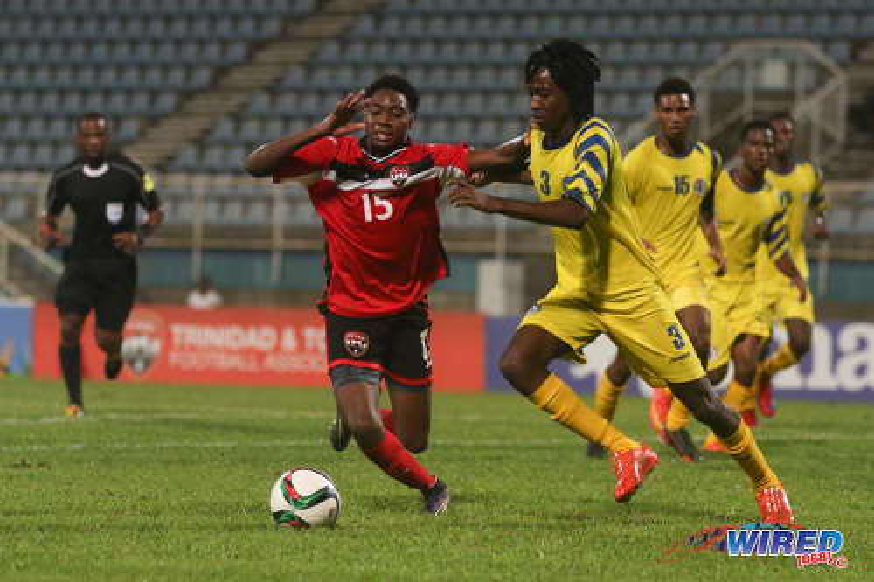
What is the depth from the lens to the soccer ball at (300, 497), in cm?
1214.1
